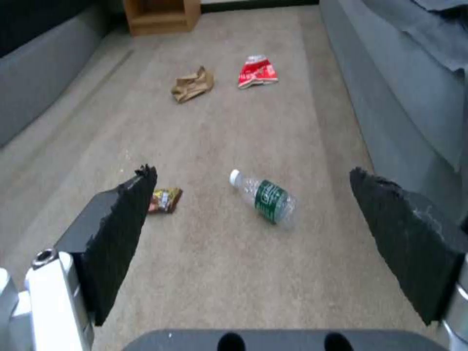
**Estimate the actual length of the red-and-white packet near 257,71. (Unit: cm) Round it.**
Around 14 cm.

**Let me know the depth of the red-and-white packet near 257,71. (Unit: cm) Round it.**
Around 99 cm.

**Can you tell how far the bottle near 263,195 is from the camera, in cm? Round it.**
Around 54 cm.

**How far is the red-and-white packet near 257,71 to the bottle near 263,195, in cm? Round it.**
Around 58 cm.

